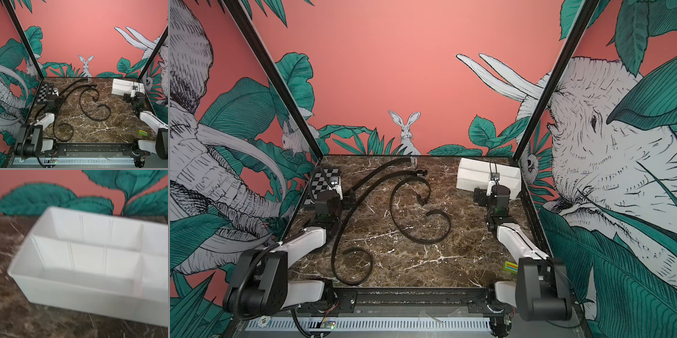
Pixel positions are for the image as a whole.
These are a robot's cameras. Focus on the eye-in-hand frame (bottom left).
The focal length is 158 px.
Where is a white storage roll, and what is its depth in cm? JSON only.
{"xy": [104, 302], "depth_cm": 23.1}
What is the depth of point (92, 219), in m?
0.32
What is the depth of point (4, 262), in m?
0.32
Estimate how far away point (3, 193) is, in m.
0.41
